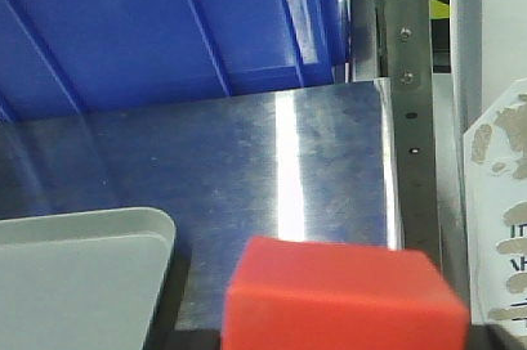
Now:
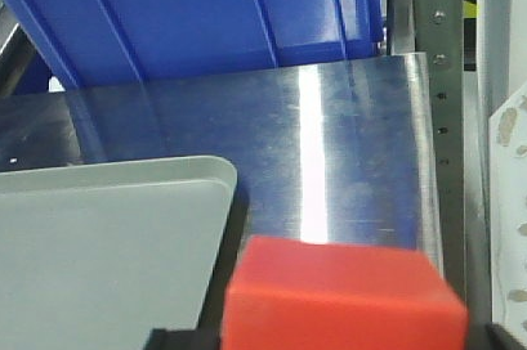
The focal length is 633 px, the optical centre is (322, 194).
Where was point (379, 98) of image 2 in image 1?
[338, 132]
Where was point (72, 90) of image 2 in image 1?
[6, 124]
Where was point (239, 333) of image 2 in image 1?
moved
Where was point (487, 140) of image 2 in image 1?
[462, 158]
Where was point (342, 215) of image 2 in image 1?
hidden
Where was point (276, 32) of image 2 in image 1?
[225, 58]
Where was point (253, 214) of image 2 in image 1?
[195, 275]
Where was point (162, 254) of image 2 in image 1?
[89, 327]
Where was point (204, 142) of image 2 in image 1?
[144, 186]
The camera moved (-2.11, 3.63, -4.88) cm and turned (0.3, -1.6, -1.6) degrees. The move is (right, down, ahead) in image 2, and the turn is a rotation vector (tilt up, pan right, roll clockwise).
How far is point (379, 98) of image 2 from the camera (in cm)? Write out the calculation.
Same point in image 1: (338, 132)
Lens distortion: small
Without the rotation = (338, 132) rotated by (-0.3, 1.6, 1.6) degrees = (357, 136)
Disparity in y = 136 - 98 = 38 px
Pixels from centre = 136 - 194 = -58 px
Depth = (focal length × move down - pixels from centre × move ahead) / disparity = (633 × 3.63 - (-58) × (-4.88)) / 38 = (2297.79 - 283.04) / 38 = 2014.75 / 38 = 53.0 cm
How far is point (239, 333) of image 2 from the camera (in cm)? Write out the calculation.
Same point in image 1: it moved, so can't triangulate
Estimated depth ≈ 9.3 cm
